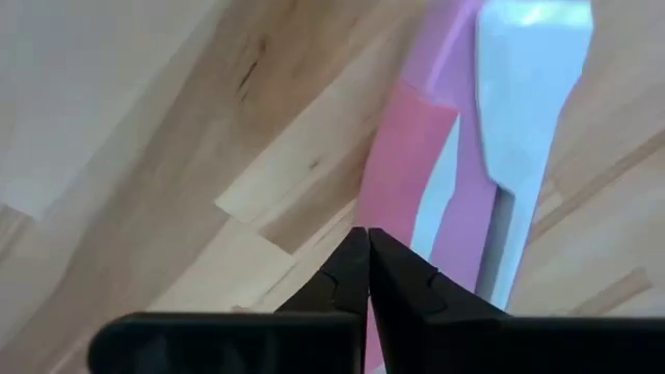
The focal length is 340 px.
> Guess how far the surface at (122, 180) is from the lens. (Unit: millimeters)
Approximately 125mm
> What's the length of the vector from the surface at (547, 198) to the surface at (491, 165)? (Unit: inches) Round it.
Approximately 3in
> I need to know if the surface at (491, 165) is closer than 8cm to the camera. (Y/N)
N
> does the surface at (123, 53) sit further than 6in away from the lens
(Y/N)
N
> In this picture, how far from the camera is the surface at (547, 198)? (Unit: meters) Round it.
Approximately 0.17m
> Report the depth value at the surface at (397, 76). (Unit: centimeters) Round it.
Approximately 13cm
